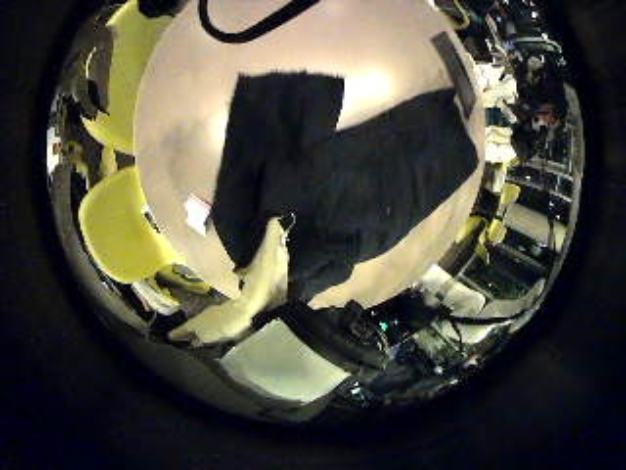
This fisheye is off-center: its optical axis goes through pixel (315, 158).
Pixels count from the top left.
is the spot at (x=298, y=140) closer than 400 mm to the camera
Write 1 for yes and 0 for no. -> 1
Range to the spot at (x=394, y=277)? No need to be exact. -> I'd say 280 mm.
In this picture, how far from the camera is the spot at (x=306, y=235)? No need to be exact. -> About 181 mm.
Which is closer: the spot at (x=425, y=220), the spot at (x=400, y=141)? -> The spot at (x=400, y=141) is nearer the lens.
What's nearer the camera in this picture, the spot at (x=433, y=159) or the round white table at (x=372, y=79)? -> It's the round white table at (x=372, y=79).
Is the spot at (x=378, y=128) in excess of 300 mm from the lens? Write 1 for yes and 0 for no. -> 0
